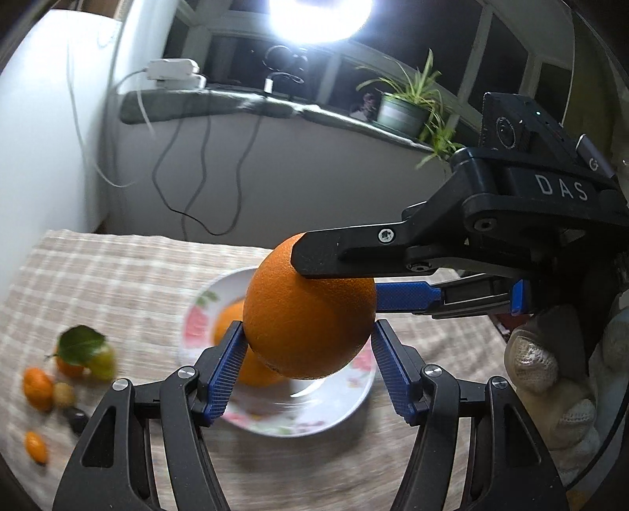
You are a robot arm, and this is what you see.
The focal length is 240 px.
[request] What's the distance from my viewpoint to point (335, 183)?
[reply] The camera is 59.3 cm from point (335, 183).
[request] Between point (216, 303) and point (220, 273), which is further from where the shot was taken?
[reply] Point (220, 273), it's more distant.
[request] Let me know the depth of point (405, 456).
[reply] It's 15.7 cm away.
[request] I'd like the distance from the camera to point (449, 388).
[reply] The camera is 6.3 cm from point (449, 388).
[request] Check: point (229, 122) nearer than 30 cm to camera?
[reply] nope
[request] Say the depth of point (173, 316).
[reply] Approximately 21.7 cm.
